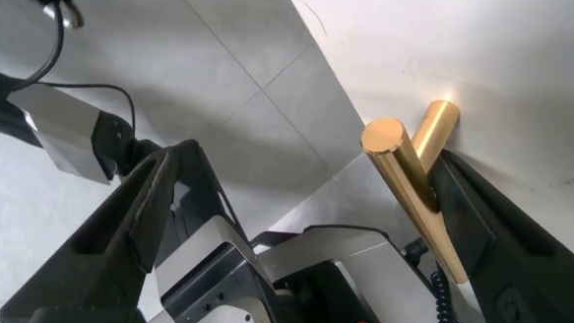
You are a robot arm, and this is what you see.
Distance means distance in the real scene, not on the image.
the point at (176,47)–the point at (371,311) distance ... 56.1 centimetres
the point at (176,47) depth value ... 58.5 centimetres
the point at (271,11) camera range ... 60.5 centimetres
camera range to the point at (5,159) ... 57.3 centimetres
